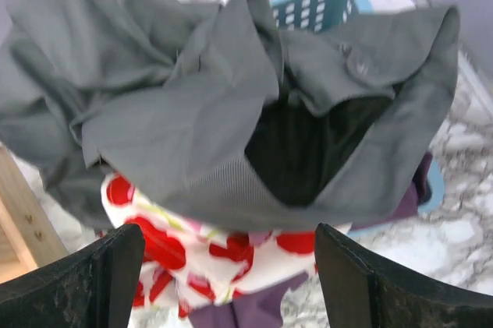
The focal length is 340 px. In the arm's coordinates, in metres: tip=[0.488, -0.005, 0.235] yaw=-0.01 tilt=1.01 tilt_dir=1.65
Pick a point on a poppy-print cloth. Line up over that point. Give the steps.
Poppy-print cloth: pixel (208, 265)
Spot straight below the gripper: (239, 232)
Error right in the image ≈ -0.030 m
Error up in the image ≈ -0.023 m
Image right, in the arm's axes = (cos(yaw), sin(yaw)) = (cos(-0.01), sin(-0.01)) = (1.000, -0.010)
Image up, in the arm's axes = (-sin(yaw), cos(yaw)) = (0.010, 1.000)
Move = error right × image right + error up × image up = -0.030 × (1.000, -0.010) + (-0.023) × (0.010, 1.000) = (-0.030, -0.023) m
Target = tip + move = (0.488, -0.005) + (-0.030, -0.023) = (0.458, -0.028) m
Length of the move = √((-0.030)² + (-0.023)²) = 0.038 m
Already lined up (within 0.02 m)? 0.038 ≥ 0.02, so no
